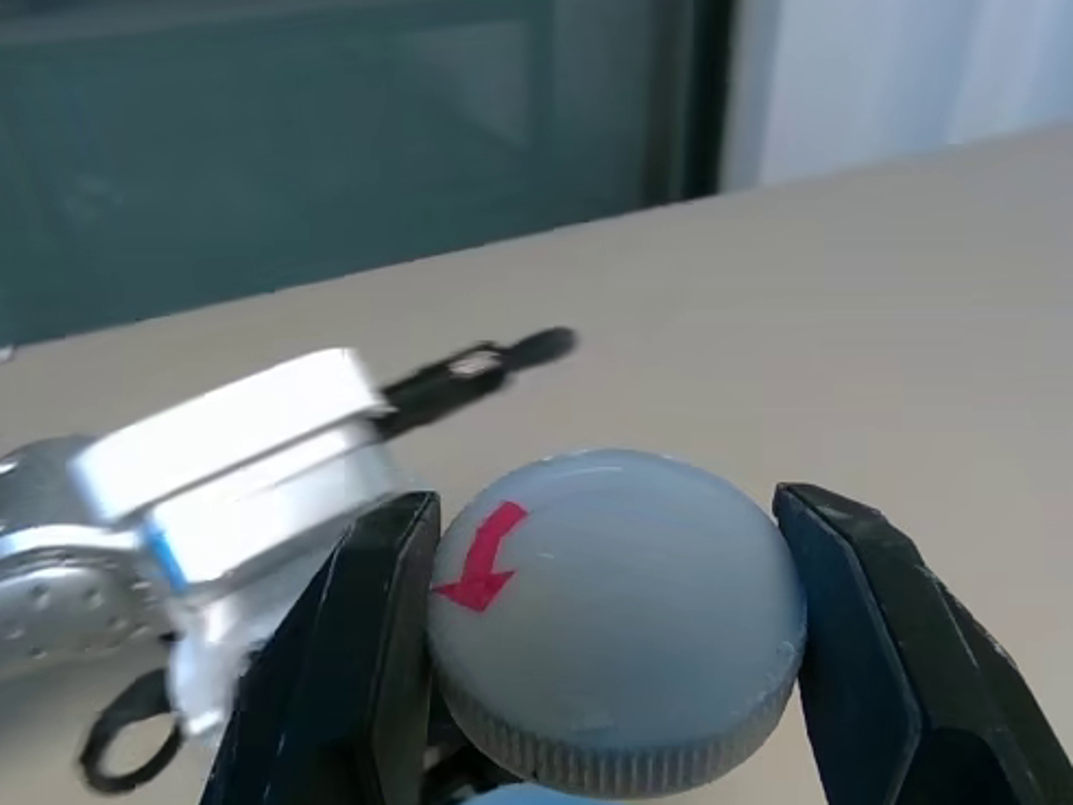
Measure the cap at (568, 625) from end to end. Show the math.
Real size: about 5.0 cm
Edge pixels: (428, 625), (805, 625)
Size in pixels = 805 - 428 = 377 px
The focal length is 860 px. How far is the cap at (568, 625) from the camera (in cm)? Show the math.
Depth = focal length * real size / size in pixels = 860 * 5.0 / 377 = 11.4 cm
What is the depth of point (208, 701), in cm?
21.5
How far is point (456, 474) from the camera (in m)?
0.572
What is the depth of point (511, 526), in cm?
12.2
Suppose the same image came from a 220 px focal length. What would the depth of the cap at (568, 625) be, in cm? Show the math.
Depth = focal length * real size / size in pixels = 220 * 5.0 / 377 = 2.9 cm
